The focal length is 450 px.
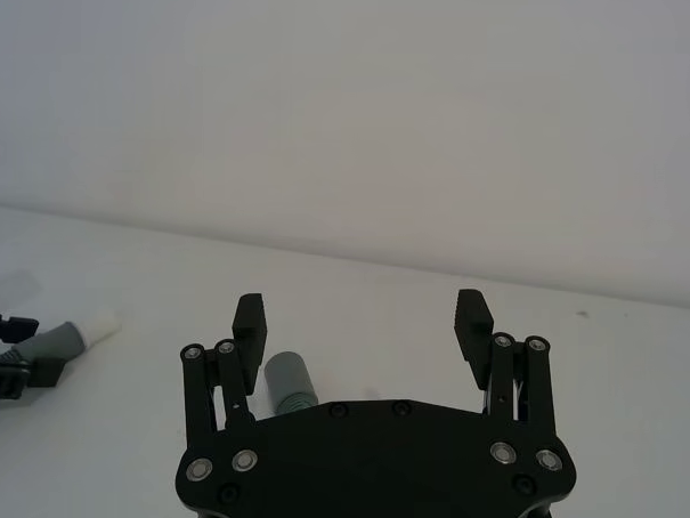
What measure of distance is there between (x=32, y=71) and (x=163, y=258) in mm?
228

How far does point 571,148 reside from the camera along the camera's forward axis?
15.21 inches

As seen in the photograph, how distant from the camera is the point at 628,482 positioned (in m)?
0.27

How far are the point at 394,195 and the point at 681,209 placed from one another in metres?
0.26

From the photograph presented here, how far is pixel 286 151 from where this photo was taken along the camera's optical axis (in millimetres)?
442

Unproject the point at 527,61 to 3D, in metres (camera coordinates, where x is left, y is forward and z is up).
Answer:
(-0.146, 0.356, 0.159)

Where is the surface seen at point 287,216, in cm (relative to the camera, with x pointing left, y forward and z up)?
(6.1, 48.3, 4.6)

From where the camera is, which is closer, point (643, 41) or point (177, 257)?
point (643, 41)

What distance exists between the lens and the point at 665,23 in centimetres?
32.8

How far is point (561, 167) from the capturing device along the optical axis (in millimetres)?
397

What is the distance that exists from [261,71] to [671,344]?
42.8 centimetres

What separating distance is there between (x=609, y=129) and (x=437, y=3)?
17.7cm

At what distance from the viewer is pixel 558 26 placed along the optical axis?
340 millimetres

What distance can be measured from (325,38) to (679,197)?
33.8cm

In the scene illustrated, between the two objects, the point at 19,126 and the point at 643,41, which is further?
the point at 19,126

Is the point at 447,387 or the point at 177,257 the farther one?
the point at 177,257

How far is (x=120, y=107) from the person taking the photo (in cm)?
45.0

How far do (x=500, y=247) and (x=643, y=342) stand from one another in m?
0.15

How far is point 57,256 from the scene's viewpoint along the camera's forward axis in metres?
0.46

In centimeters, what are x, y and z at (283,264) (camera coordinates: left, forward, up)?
(6.4, 46.7, -0.5)

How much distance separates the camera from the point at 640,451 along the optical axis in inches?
11.24
